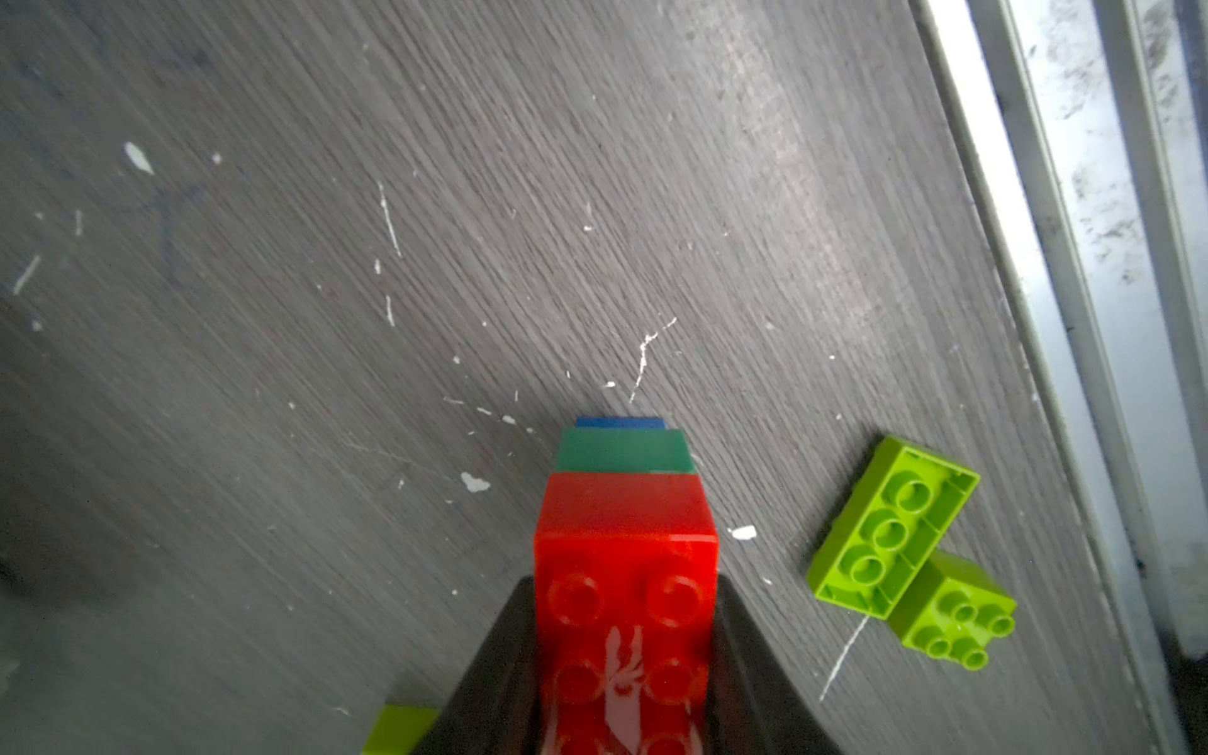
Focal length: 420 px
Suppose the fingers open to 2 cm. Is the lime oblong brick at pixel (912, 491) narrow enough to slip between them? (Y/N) N
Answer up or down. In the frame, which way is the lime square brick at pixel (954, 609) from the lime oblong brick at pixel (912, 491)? down
